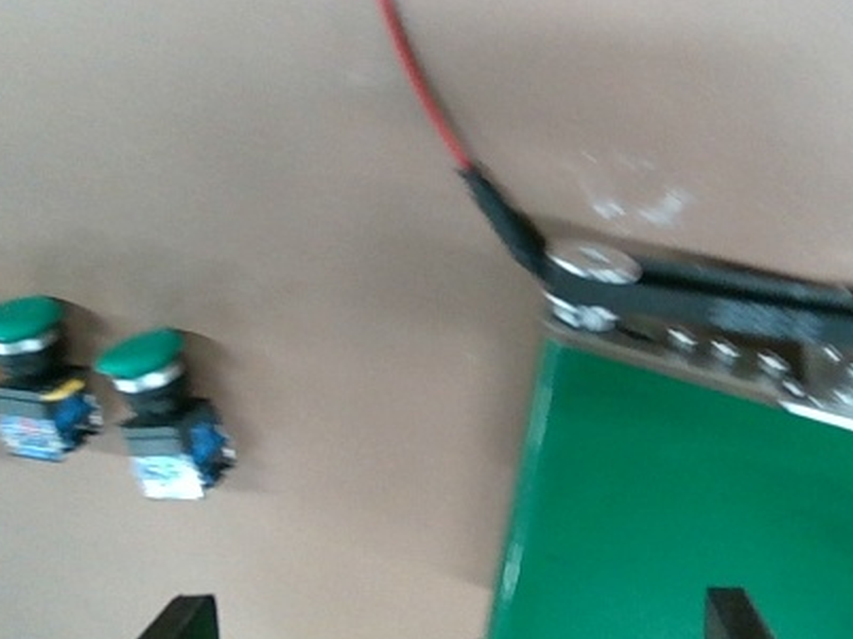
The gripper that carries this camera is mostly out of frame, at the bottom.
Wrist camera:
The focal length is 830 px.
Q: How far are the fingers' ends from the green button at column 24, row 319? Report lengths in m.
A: It measures 0.328 m.
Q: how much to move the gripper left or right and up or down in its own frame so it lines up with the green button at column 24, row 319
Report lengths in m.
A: Move 0.228 m left and 0.032 m up.
